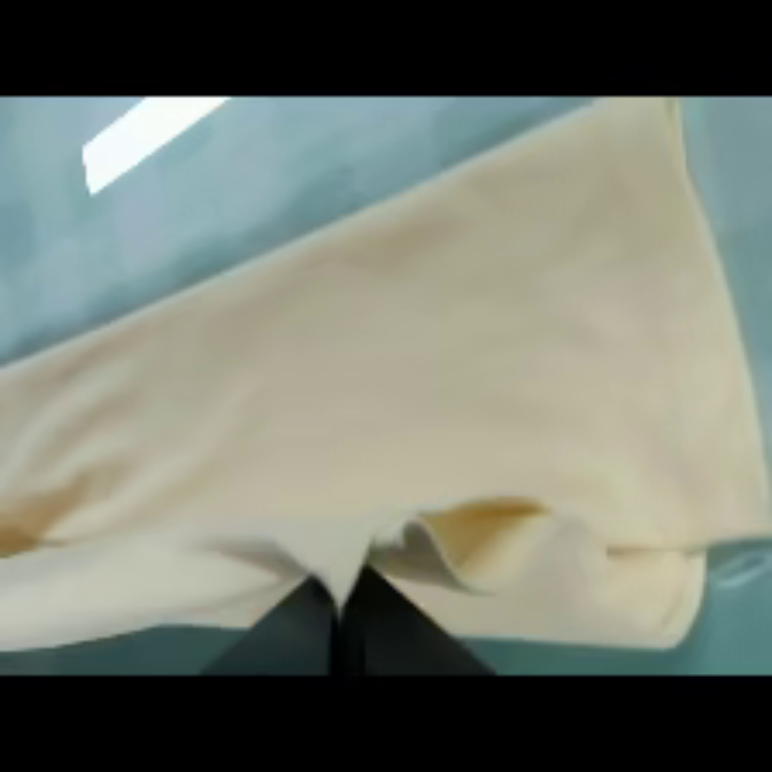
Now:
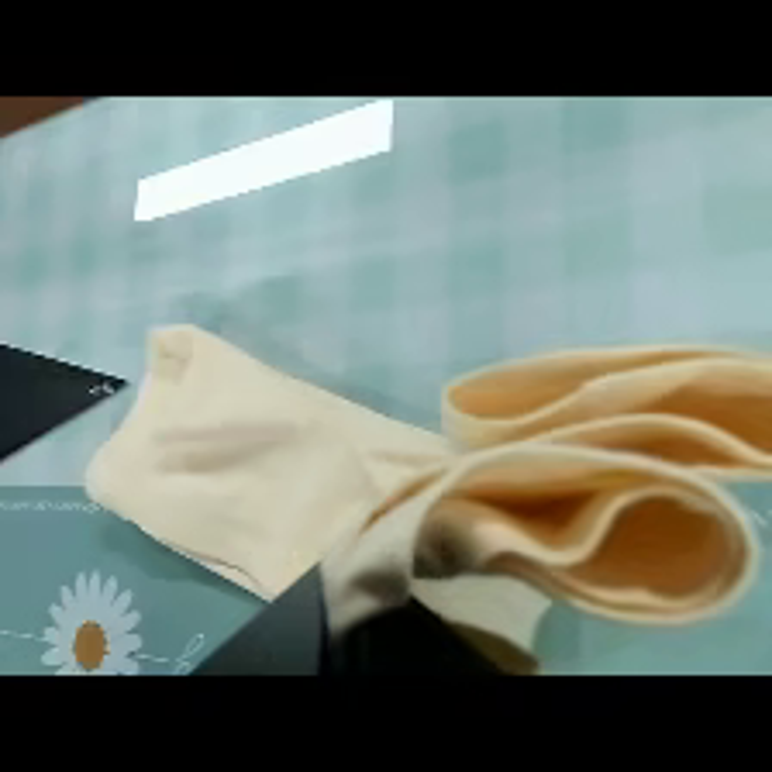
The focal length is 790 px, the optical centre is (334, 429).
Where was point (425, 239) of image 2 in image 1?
[148, 262]
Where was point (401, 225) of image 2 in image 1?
[122, 249]
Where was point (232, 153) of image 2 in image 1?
out of view
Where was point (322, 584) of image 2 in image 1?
on the gripper
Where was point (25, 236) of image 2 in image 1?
out of view
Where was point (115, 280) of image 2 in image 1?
out of view
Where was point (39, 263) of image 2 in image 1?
out of view
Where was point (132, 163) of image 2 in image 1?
out of view
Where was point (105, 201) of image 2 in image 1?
out of view
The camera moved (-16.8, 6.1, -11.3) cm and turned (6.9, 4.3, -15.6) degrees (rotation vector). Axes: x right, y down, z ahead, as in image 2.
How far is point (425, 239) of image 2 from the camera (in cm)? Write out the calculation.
In image 1: (148, 262)
Lens distortion: small
Corrected for the turn = (148, 262) rotated by (-6.9, -4.3, 15.6) degrees = (129, 305)
Disparity in x = 129 − 425 = -296 px
Pixels from centre = 129 − 334 = -205 px
Depth = (focal length × move right − pixels from centre × move ahead) ÷ disparity = (790 × (-16.8) − (-205) × (-11.3)) ÷ (-296) = (-13272 − 2316.5) ÷ (-296) = -15588.5 ÷ (-296) = 52.7 cm
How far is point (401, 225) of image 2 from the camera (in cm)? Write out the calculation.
In image 1: (122, 249)
Lens distortion: small
Corrected for the turn = (122, 249) rotated by (-6.9, -4.3, 15.6) degrees = (107, 285)
Disparity in x = 107 − 401 = -294 px
Pixels from centre = 107 − 334 = -227 px
Depth = (focal length × move right − pixels from centre × move ahead) ÷ disparity = (790 × (-16.8) − (-227) × (-11.3)) ÷ (-294) = (-13272 − 2565.1) ÷ (-294) = -15837.1 ÷ (-294) = 53.9 cm
